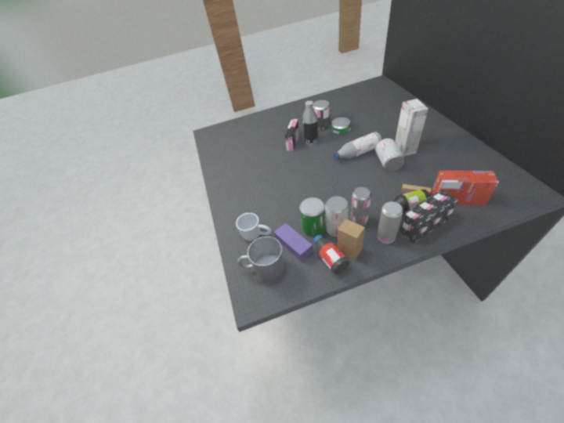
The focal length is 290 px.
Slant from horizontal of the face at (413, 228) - 90°
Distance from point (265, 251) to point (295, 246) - 94 millimetres
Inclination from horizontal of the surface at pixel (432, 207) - 0°
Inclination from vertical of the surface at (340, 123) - 89°
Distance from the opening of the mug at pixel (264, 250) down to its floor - 84 millimetres
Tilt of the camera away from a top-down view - 42°
